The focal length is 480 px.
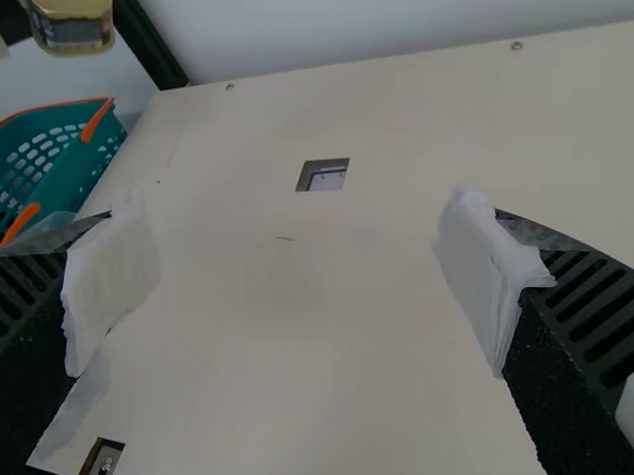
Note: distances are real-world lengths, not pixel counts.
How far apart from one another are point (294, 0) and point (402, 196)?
0.382 m

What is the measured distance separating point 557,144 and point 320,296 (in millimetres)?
295

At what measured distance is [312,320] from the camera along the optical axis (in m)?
0.482

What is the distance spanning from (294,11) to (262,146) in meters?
0.230

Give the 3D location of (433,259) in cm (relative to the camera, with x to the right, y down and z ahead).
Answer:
(11.4, 2.2, 47.5)

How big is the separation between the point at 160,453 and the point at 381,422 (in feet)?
0.705

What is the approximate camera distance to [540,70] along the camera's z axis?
566 millimetres

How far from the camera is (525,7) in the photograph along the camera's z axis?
2.070 feet

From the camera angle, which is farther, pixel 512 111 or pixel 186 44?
pixel 186 44

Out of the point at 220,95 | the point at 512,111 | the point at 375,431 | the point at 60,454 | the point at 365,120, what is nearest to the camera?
the point at 375,431

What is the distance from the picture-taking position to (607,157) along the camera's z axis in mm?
467

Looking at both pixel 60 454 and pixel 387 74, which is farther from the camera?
pixel 387 74

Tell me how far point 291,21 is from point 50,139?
53.7 cm

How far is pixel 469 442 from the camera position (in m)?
0.371

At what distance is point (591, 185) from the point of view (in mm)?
456

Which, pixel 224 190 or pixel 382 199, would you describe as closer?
pixel 382 199

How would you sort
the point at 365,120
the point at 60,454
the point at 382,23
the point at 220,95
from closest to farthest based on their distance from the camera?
the point at 60,454 < the point at 365,120 < the point at 382,23 < the point at 220,95

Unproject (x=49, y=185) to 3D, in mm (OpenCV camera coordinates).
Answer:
(-385, -75, 695)

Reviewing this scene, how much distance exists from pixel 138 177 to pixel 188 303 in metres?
0.276

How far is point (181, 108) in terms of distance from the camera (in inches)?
31.88

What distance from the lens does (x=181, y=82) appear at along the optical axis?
0.872 metres

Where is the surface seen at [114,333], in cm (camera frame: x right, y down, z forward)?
(-23.5, 11.1, 56.6)

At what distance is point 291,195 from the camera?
594mm
